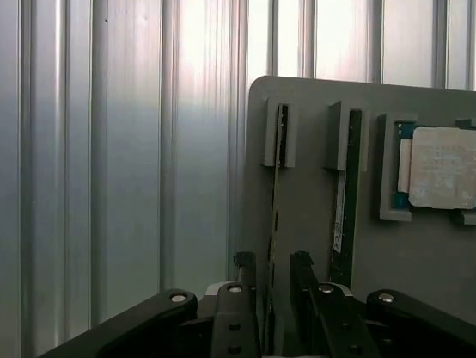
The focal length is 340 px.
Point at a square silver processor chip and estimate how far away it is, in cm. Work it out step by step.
Position in the image: (448, 155)
Edge pixels: (445, 209), (450, 127)
Apparent span = √((450 - 445)² + (209 - 127)²) = 82 px
Physical span ≈ 4.3 cm
Distance from the camera = focal length · physical span / apparent span = 340 · 4.3 / 82 = 17.8 cm
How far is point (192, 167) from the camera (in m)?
0.194
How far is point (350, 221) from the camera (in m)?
0.167
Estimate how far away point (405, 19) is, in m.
0.197
